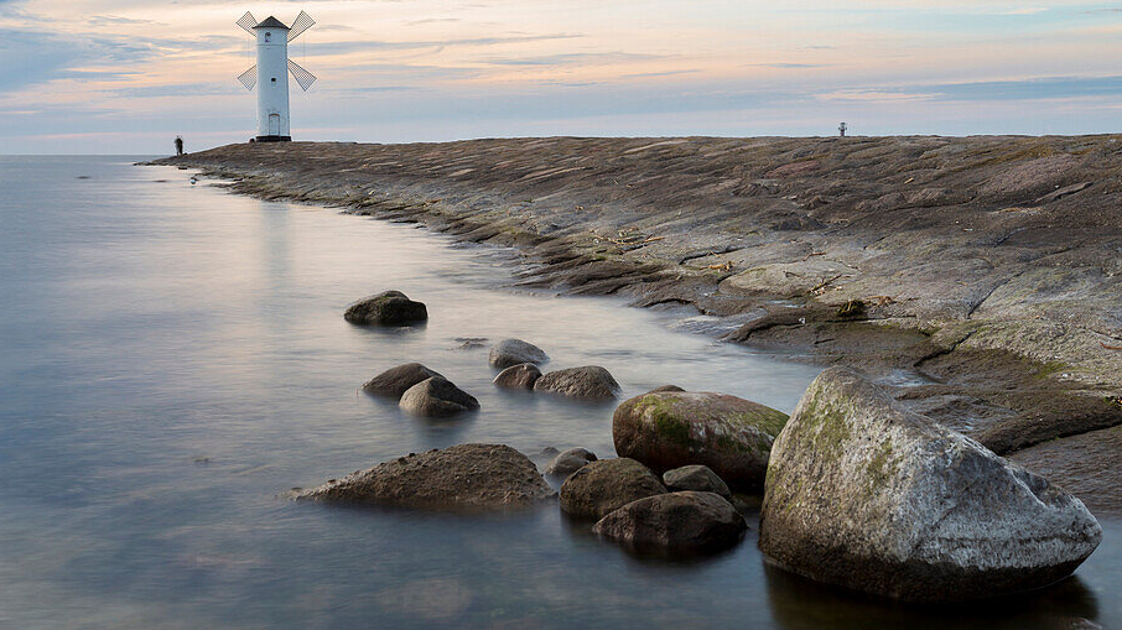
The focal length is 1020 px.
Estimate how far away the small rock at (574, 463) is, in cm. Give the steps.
Edges: (547, 473), (589, 450)
Real size ~ 32.7 cm
Apparent size = sqrt((589 - 547)**2 + (473 - 450)**2) = 48 px
Depth = focal length * real size / apparent size = 1020 * 32.7 / 48 = 694.9 cm
